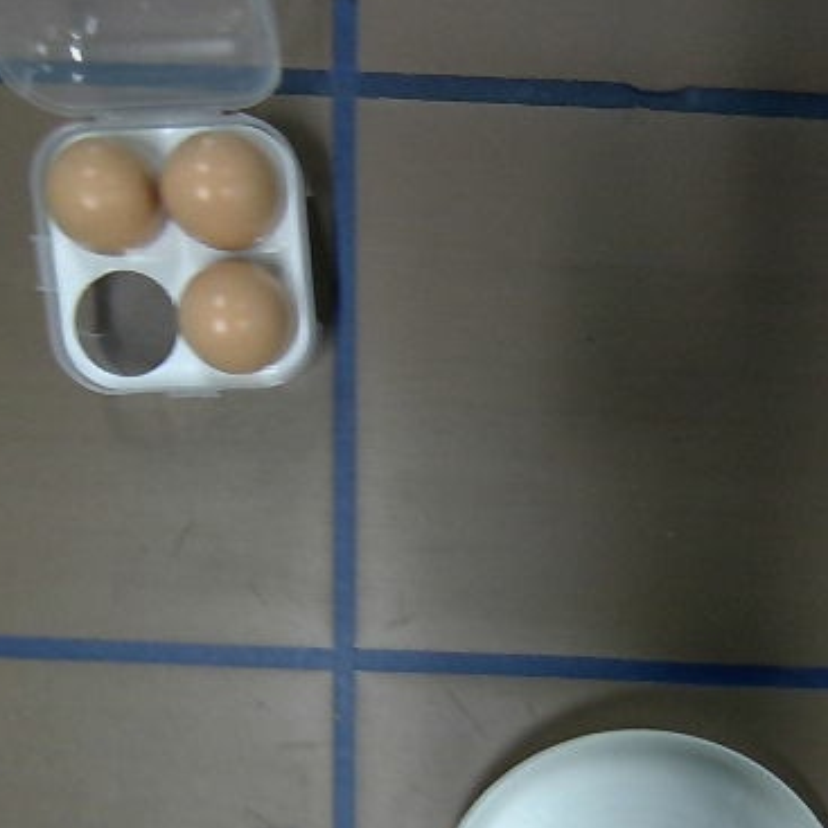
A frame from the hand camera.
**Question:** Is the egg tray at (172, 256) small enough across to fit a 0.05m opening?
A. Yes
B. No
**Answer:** B.

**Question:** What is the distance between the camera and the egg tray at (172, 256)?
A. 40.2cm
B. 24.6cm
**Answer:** A.

